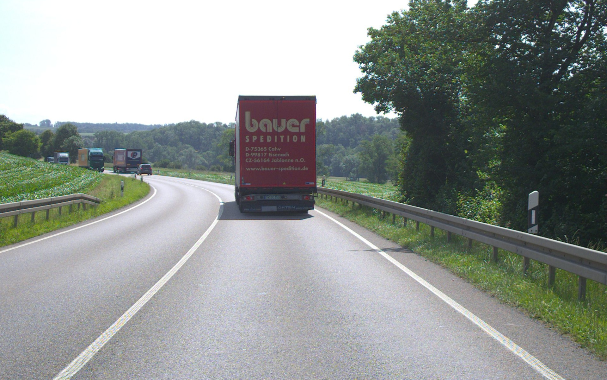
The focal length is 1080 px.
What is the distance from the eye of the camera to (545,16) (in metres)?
23.0

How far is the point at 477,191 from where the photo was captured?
32.1 metres

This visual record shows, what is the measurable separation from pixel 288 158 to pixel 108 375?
26.7m

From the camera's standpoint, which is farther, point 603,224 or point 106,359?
point 603,224

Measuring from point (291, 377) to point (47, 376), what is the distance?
5.94 ft

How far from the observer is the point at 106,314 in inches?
450

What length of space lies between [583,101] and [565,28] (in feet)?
8.16

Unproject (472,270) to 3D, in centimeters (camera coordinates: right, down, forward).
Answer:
(249, 122, 1581)

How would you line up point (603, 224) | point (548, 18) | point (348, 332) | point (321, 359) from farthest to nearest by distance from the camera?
point (548, 18)
point (603, 224)
point (348, 332)
point (321, 359)

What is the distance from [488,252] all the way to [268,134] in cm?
1750

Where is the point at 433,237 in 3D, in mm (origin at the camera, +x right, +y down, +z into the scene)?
(2721, 1046, 22356)

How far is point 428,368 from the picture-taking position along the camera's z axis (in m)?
8.40

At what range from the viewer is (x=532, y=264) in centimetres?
1458

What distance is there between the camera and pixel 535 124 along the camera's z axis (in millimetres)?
23140

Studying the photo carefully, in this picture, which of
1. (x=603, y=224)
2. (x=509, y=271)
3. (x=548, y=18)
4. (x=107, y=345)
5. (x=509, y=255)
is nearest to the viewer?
(x=107, y=345)

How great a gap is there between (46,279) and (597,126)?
36.2ft

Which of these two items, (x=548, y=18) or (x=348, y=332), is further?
(x=548, y=18)

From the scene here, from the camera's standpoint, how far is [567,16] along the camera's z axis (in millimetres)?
23093

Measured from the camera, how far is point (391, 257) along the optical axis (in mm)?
19075

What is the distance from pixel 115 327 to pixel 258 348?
197 centimetres

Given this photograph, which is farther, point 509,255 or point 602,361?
point 509,255

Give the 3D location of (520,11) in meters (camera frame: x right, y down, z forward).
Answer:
(4.86, -3.86, 24.07)

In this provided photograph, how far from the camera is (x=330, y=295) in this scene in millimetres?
13383
